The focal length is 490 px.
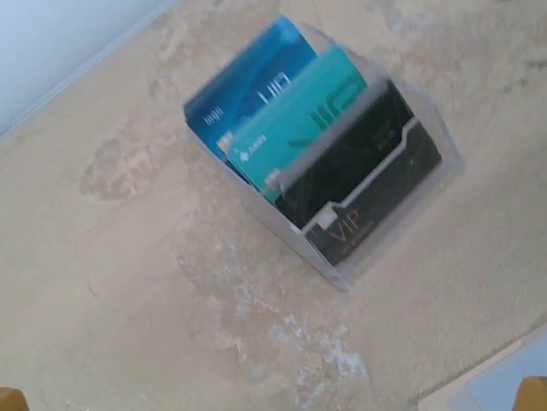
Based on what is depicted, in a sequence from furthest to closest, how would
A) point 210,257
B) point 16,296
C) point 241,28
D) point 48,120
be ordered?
point 48,120 > point 241,28 > point 16,296 > point 210,257

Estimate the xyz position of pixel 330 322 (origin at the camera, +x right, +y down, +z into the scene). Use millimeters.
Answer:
(31, 65, 267)

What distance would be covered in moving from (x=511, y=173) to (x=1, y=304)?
0.368 m

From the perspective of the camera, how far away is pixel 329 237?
26.3cm

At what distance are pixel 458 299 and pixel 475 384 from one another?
4.3 centimetres

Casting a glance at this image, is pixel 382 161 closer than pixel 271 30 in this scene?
Yes

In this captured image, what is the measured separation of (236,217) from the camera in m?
0.329

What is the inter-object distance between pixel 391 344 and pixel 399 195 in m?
0.083

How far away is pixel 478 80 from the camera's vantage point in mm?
317

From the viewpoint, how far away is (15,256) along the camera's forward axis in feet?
1.280

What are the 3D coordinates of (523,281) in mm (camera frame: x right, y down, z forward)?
(125, 38, 243)

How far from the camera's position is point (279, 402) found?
0.831 ft

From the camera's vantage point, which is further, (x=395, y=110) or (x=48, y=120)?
(x=48, y=120)

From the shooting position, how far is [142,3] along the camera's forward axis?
0.583m

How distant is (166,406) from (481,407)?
168mm

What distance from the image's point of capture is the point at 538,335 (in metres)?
0.227

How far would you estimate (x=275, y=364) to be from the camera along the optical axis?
0.872 ft
